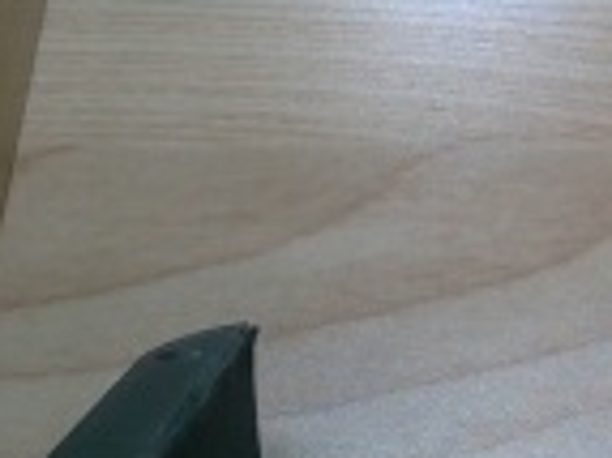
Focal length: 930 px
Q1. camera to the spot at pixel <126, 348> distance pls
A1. 12 centimetres

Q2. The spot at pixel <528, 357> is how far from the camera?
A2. 11 centimetres

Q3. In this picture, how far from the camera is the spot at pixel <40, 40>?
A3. 16 centimetres

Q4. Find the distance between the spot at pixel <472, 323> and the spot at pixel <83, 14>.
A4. 8 centimetres

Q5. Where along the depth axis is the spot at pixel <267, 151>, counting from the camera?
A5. 14 centimetres

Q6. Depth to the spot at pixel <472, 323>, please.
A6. 12 centimetres

